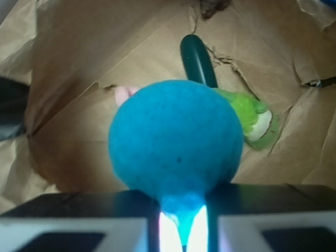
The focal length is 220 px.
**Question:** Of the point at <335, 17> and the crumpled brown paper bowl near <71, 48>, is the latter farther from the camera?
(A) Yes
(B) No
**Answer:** A

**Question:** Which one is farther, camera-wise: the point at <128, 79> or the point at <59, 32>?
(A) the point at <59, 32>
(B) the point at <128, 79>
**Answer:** B

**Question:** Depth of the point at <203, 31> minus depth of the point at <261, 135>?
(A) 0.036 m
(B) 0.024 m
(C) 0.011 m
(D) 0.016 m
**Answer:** A

